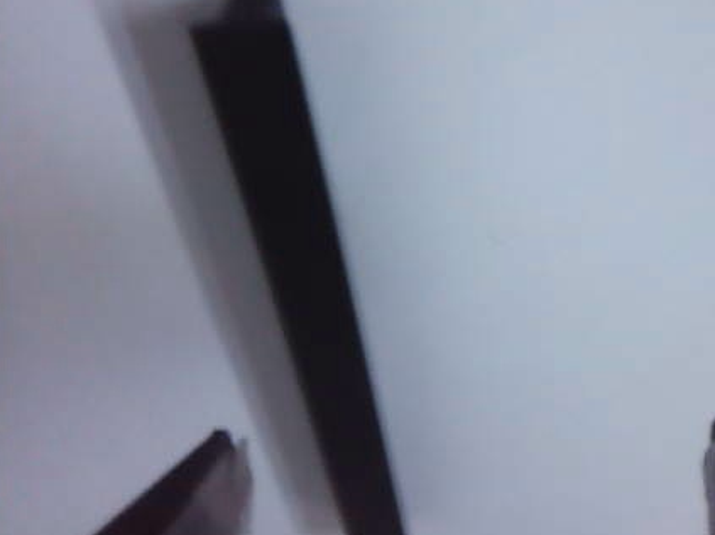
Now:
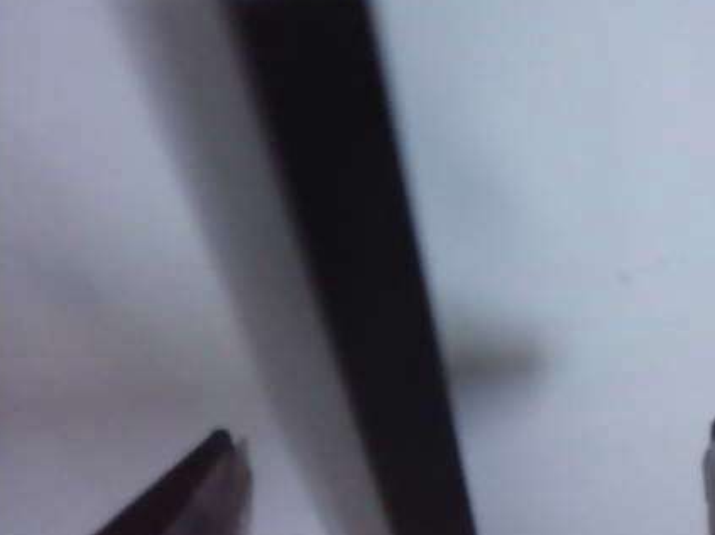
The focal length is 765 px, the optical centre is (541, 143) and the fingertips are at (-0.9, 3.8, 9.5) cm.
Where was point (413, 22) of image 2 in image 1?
[321, 37]
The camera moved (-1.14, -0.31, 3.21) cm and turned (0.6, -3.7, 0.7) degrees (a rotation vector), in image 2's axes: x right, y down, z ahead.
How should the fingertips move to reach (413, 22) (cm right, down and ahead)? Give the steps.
In image 1: (321, 37)
Lens distortion: small
Without the rotation = (321, 37) rotated by (-0.6, 3.7, -0.7) degrees = (373, 49)
Shift in x = 373 - 413 = -40 px
Pixels from centre = 373 - 541 = -168 px
Depth = (focal length · move right - pixels from centre · move ahead) / shift = (765 · (-1.14) - (-168) · 3.21) / (-40) = (-872.1 - (-539.28)) / (-40) = -332.82 / (-40) = 8.3 cm
Right of the camera = (x - centre x) · depth / focal length = (413 - 541) · 8.3 / 765 = -1.4 cm
Down from the camera = (y - centre y) · depth / focal length = (22 - 143) · 8.3 / 765 = -1.3 cm
Offset = (right, down, depth) - fingertips = (-1.4, -1.3, 8.3) - (-0.9, 3.8, 9.5) = (-0.5, -5.1, -1.2) cm
Between the fingers? no
